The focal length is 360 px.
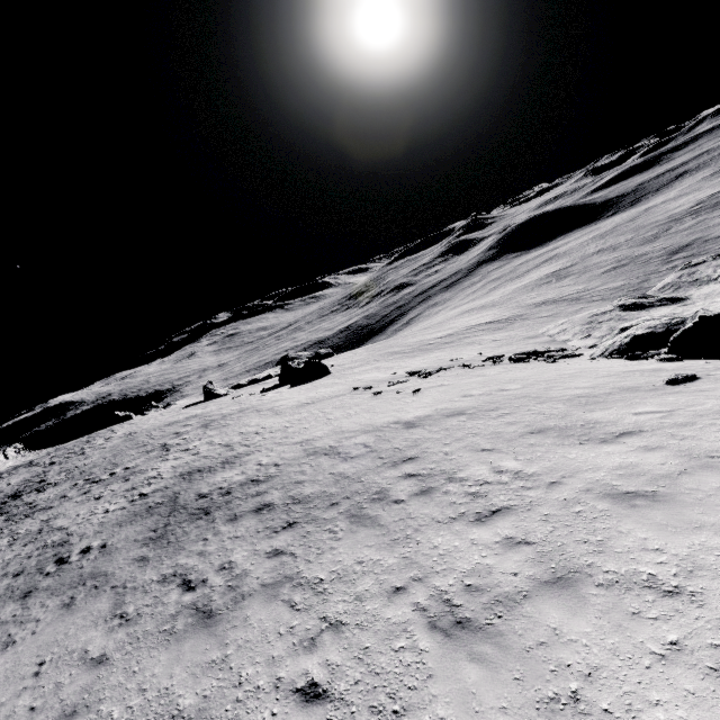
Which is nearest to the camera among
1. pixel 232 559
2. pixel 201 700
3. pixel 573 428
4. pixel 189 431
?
pixel 201 700

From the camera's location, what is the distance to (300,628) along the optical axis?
21.9ft

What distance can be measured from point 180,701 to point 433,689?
4.53 metres

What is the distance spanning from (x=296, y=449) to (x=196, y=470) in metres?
6.01

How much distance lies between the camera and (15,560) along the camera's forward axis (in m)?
16.1

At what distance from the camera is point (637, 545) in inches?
225

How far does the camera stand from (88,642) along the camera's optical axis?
8625 millimetres

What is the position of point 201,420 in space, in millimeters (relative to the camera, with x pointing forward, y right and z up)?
(30672, -13467, -5128)

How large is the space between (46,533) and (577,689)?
23203mm

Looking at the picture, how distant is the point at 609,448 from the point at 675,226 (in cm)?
7606

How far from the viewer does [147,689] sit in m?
6.68

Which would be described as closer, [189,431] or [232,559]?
[232,559]

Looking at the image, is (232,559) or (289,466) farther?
(289,466)

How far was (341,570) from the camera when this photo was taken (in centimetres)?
771

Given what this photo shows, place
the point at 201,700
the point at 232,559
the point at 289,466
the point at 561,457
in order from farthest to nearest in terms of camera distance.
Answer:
the point at 289,466, the point at 232,559, the point at 561,457, the point at 201,700

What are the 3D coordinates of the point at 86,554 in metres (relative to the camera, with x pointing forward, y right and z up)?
(13.76, -10.47, -7.42)

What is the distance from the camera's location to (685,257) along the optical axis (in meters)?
46.5

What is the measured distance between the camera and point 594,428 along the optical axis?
1005 centimetres

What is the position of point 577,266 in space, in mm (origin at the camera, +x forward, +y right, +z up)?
(68375, 41346, 17842)

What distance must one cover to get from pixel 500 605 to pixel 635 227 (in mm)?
95010

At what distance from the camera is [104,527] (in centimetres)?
1567

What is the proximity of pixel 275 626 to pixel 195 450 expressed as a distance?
56.2 ft

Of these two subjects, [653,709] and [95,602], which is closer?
[653,709]
